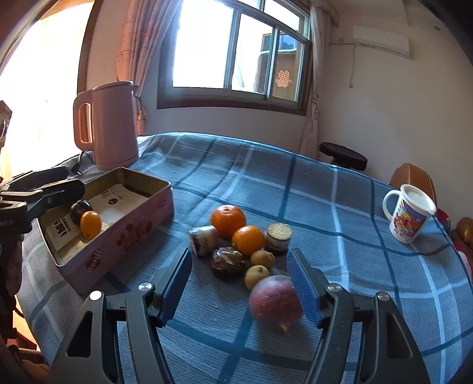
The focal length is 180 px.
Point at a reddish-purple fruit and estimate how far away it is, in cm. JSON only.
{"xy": [275, 302], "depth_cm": 12.6}
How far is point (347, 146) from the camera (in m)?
2.021
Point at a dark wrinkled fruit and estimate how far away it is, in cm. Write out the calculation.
Location: (228, 263)
Edge pixels: (210, 267), (244, 259)
Apparent size = √((244 − 210)² + (267 − 259)²) = 35 px
Actual size ≈ 3.7 cm
Depth = focal length × actual size / apparent size = 180 × 3.7 / 35 = 19.0 cm
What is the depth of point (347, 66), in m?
1.546
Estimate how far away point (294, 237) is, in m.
0.255
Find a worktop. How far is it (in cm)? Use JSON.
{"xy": [340, 213], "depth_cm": 32.5}
